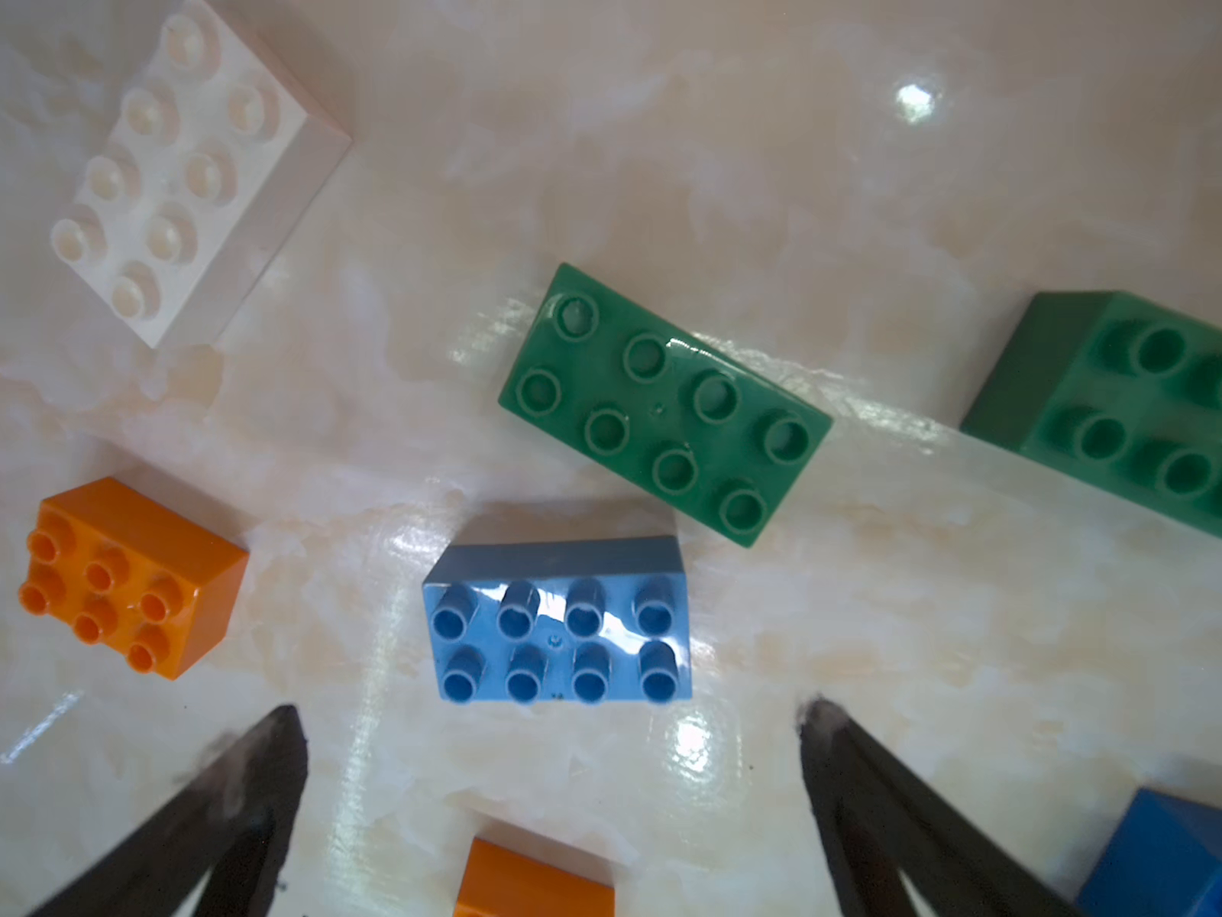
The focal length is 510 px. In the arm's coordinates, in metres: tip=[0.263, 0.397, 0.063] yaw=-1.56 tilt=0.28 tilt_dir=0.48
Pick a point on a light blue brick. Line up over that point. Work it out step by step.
Light blue brick: pixel (556, 626)
Where the gripper would land: (565, 645)
Gap right in the image ≈ -0.002 m
Gap up in the image ≈ 0.004 m
Image right, in the arm's axes = (cos(yaw), sin(yaw)) = (cos(-1.56), sin(-1.56)) = (0.011, -1.000)
Image up, in the arm's axes = (-sin(yaw), cos(yaw)) = (1.000, 0.011)
Move = gap right × image right + gap up × image up = -0.002 × (0.011, -1.000) + 0.004 × (1.000, 0.011) = (0.004, 0.002) m
Goal = tip + move = (0.263, 0.397) + (0.004, 0.002) = (0.267, 0.399) m
Length of the move = √(0.004² + 0.002²) = 0.004 m
Already lined up (within 0.02 m)? 0.004 < 0.02, so yes
